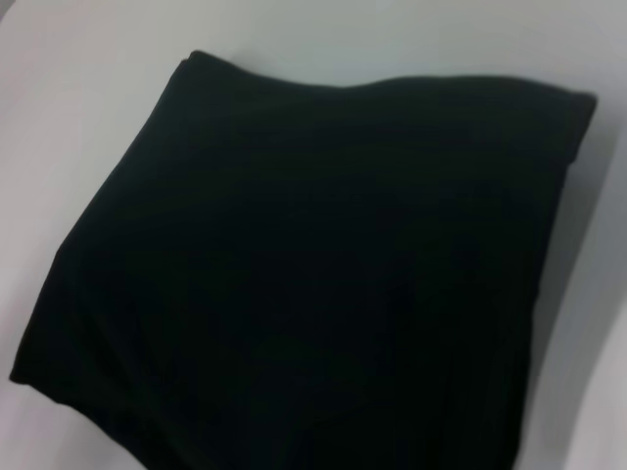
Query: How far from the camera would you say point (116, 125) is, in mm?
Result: 458 millimeters
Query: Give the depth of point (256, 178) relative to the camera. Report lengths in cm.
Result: 33.9 centimeters
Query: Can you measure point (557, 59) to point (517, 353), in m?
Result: 0.141 meters
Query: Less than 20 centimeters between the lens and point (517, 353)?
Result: no
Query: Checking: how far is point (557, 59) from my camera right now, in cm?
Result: 28.1 centimeters
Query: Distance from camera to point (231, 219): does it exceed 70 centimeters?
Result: no
